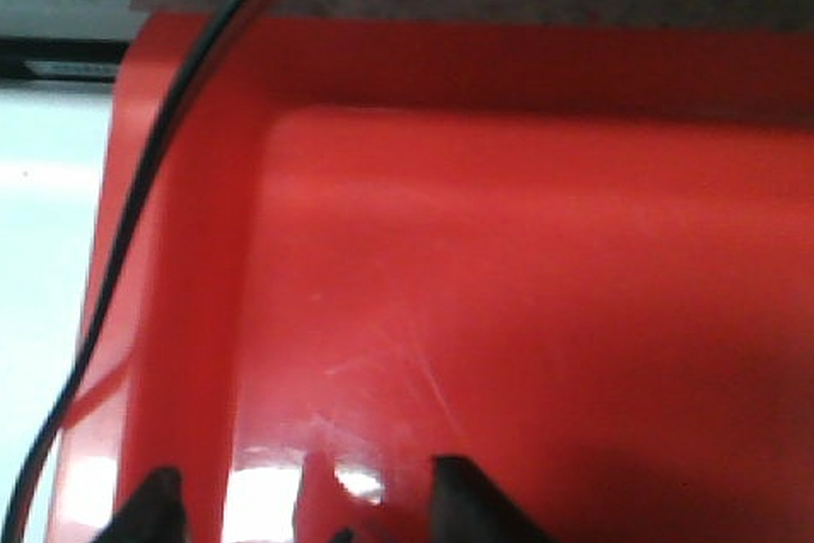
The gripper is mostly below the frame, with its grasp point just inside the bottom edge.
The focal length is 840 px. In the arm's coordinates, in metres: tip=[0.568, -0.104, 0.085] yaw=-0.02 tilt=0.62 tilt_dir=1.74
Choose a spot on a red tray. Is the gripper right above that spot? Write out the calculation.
Red tray: at (552, 255)
Spot straight below the gripper: (323, 530)
Error right in the picture: about 0.043 m
Error up in the picture: about 0.053 m
Picture right, in the arm's axes = (cos(yaw), sin(yaw)) = (cos(-0.02), sin(-0.02)) = (1.000, -0.020)
Picture up, in the arm's axes = (-sin(yaw), cos(yaw)) = (0.020, 1.000)
Move = error right * picture right + error up * picture up = 0.043 * (1.000, -0.020) + 0.053 * (0.020, 1.000) = (0.044, 0.052) m
New position = tip + move = (0.568, -0.104) + (0.044, 0.052) = (0.612, -0.052) m
Length of the move = sqrt(0.044^2 + 0.052^2) = 0.068 m
Lined up (within 0.02 m)? 0.068 >= 0.02, so no
